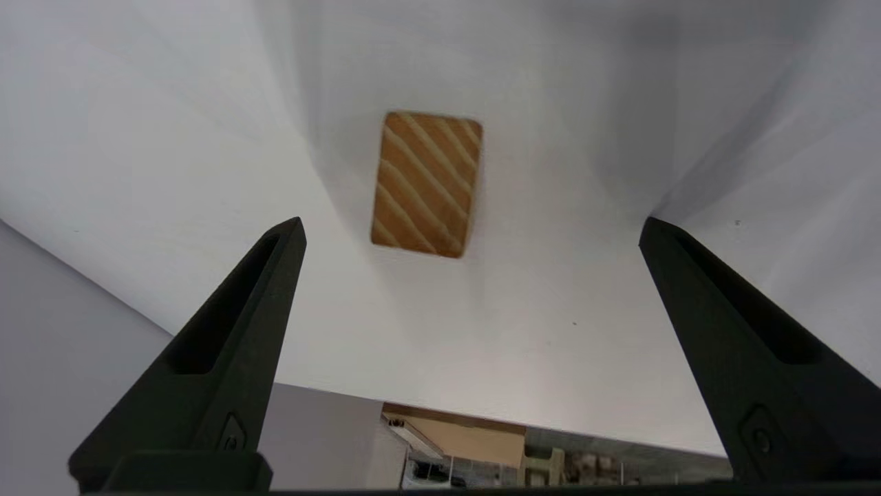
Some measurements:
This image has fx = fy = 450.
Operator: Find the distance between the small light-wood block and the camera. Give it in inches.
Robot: Close to 4.5 inches.
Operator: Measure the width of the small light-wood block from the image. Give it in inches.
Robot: Probably around 1.0 inches.
